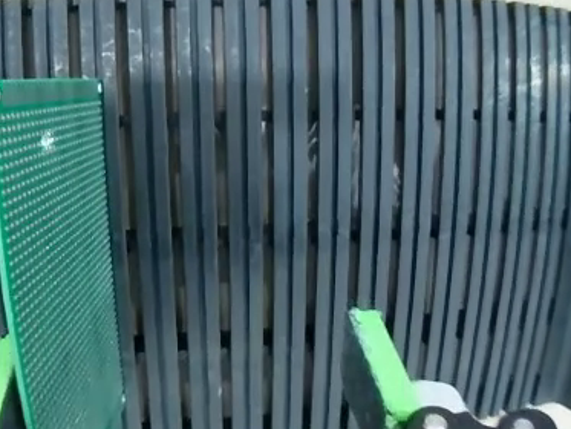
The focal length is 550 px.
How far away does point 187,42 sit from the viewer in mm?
174

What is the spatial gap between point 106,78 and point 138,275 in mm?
71

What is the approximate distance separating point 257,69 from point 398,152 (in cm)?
6.0

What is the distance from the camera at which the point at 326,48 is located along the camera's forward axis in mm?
183

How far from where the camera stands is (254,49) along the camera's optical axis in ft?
0.59

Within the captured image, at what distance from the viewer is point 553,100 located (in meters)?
0.20

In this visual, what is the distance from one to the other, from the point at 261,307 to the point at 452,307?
7.8 centimetres

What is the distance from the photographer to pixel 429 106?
0.641 feet

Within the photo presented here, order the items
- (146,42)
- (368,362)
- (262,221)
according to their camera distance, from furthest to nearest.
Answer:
1. (262,221)
2. (146,42)
3. (368,362)

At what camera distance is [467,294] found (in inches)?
8.66

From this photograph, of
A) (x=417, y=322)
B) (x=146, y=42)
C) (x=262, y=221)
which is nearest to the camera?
(x=146, y=42)

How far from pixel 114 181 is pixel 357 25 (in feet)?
0.33

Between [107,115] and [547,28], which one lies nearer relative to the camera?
[107,115]

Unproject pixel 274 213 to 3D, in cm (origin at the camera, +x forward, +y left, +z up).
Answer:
(19.4, 0.4, 0.0)

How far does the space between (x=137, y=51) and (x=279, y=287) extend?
0.317 feet

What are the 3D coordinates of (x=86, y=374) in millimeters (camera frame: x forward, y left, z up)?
(158, 60, -50)

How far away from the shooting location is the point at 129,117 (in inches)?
7.06

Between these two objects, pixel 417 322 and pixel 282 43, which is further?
pixel 417 322

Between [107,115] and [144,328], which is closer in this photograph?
[107,115]

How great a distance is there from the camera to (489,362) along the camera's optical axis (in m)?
0.23

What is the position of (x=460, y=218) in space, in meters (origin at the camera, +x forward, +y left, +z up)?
(0.208, -0.068, -0.002)

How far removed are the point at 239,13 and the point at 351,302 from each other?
0.11 meters

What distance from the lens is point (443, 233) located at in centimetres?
20.9
